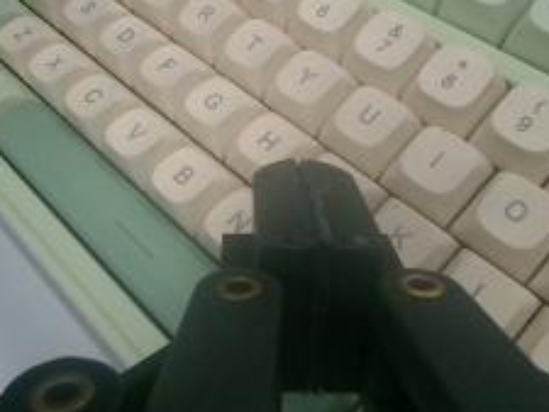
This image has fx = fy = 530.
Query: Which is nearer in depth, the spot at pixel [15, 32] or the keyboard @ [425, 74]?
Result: The keyboard @ [425, 74] is closer to the camera.
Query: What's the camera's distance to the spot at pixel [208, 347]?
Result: 2.5 inches from the camera.
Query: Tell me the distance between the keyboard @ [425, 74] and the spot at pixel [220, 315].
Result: About 3.2 inches.
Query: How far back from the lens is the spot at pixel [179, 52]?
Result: It's 5.6 inches away.
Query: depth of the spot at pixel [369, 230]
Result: I'd estimate 3.2 inches.
